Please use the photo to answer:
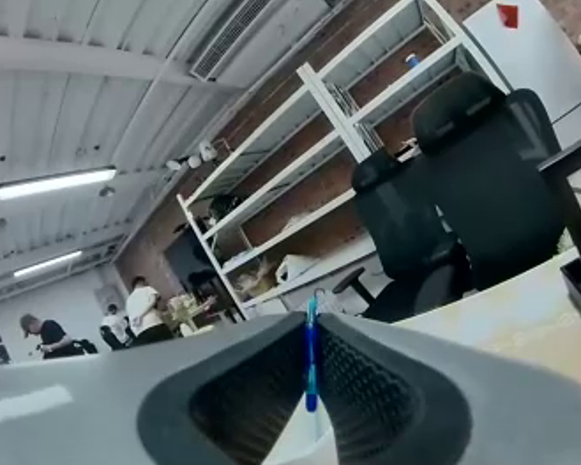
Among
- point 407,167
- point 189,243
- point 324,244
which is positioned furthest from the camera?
point 189,243

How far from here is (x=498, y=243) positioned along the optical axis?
0.736 meters

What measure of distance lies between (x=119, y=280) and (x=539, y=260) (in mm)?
6651

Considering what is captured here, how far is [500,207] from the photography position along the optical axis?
2.352 ft

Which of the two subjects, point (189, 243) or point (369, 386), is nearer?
point (369, 386)

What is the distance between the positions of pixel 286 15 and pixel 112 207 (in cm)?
401.6

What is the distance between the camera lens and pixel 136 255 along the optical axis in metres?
5.178

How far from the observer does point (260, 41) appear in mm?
1929

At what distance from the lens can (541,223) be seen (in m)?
0.642

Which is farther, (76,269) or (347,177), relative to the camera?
(76,269)

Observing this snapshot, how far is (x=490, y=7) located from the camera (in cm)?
96.7

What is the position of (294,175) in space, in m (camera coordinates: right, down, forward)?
(0.028, -0.505, 2.356)

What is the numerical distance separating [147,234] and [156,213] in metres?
0.628

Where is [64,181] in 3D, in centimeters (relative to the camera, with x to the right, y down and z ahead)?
(-217.0, -39.5, 212.8)

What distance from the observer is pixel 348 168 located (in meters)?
2.398

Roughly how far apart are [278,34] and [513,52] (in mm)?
1852

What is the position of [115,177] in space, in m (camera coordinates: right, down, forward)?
(-2.395, -0.662, 3.271)

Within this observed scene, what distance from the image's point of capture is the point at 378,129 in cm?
210.2

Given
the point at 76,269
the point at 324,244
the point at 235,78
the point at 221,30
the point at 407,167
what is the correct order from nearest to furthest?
the point at 407,167 → the point at 221,30 → the point at 235,78 → the point at 324,244 → the point at 76,269

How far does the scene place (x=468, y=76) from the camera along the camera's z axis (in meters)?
0.652

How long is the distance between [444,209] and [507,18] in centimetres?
135.0

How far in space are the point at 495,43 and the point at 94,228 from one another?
19.525 feet

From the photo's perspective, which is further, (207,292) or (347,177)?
(207,292)
